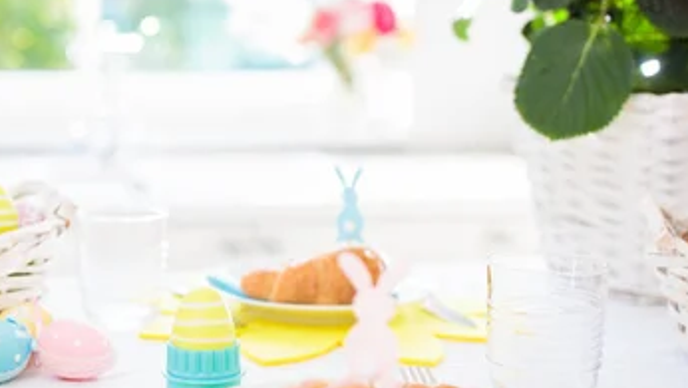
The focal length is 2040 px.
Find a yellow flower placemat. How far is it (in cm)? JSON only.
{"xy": [331, 337], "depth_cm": 150.3}
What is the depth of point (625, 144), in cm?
161.1
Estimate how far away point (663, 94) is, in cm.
161.6
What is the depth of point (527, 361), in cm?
133.3
